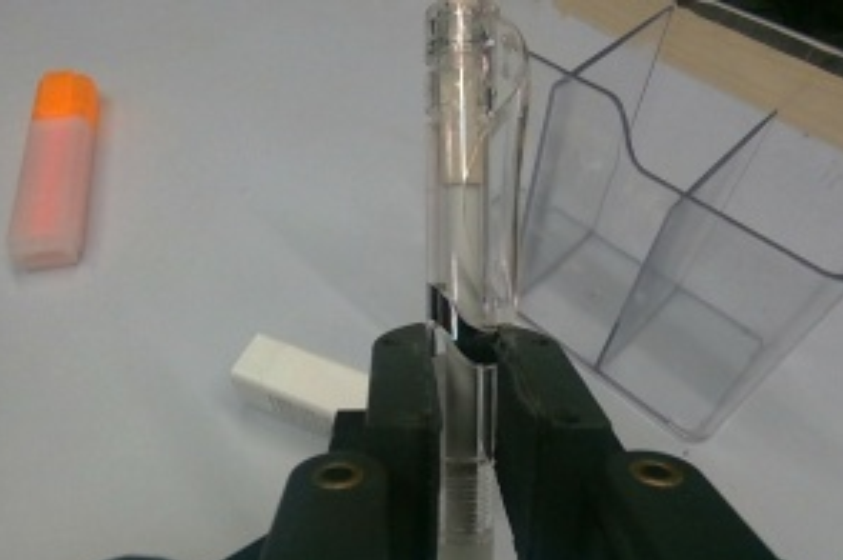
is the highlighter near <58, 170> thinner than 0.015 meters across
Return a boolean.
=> false
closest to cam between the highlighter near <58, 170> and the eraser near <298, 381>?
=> When the highlighter near <58, 170> and the eraser near <298, 381> are compared by distance to the camera, the closer is the eraser.
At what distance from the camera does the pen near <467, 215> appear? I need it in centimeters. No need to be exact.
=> From the viewpoint of this photo, the pen near <467, 215> is 9 centimeters away.
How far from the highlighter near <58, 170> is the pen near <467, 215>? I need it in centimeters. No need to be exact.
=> The pen near <467, 215> and the highlighter near <58, 170> sit about 24 centimeters from each other.
